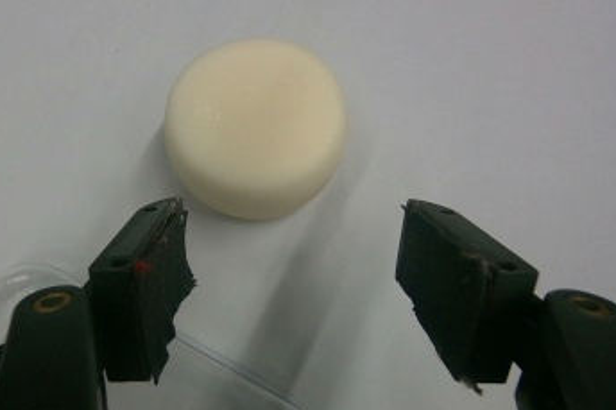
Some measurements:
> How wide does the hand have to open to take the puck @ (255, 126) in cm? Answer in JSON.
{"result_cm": 6.3}
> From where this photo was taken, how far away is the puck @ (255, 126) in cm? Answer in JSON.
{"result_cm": 13.1}
